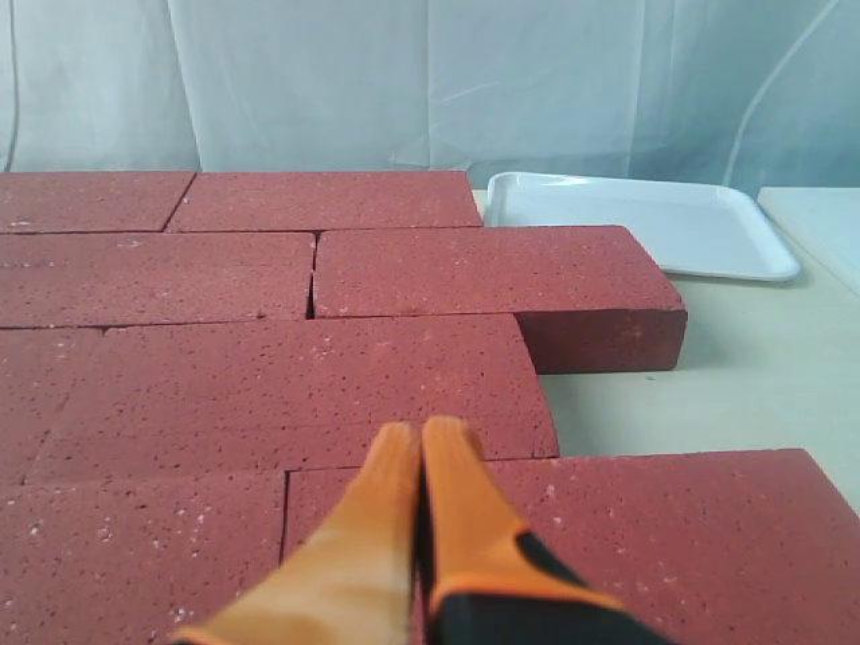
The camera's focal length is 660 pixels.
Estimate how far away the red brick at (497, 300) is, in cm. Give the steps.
True span ≈ 23.1 cm
Edge pixels: (315, 300), (680, 300)
Span in the image = 680 - 315 = 365 px
Depth = focal length × true span / span in the image = 660 × 23.1 / 365 = 41.8 cm
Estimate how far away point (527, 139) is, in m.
0.73
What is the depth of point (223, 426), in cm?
31.3
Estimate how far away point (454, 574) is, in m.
0.07
